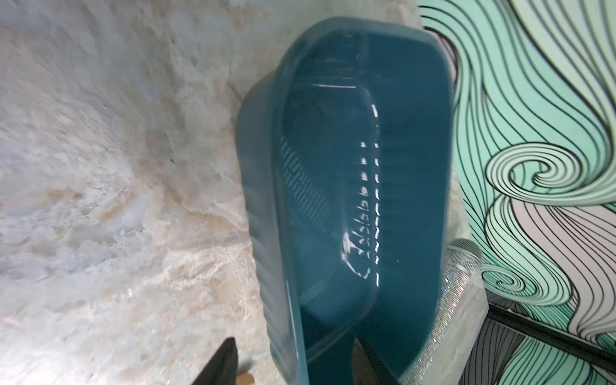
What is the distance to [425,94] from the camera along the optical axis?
0.185 meters

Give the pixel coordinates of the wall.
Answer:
(283, 249)

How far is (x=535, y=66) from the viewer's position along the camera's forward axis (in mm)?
269

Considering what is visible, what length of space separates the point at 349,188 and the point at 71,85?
18.7cm

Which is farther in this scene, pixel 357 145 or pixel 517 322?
pixel 517 322

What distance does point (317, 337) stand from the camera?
0.727 ft

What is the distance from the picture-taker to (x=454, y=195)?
0.378m

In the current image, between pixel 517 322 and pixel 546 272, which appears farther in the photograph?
pixel 517 322

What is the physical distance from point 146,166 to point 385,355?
23.3cm

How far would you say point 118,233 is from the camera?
0.393 feet

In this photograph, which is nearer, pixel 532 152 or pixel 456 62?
pixel 456 62

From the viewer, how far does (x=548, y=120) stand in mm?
299

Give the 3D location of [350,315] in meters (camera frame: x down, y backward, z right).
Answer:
(0.119, -0.249, 0.043)

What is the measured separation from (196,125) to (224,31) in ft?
0.174

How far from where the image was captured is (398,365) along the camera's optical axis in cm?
20.8

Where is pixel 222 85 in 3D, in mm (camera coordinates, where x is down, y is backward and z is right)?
(-58, -144, -51)

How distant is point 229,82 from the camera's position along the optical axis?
0.147 meters

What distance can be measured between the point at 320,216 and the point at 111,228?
0.139m
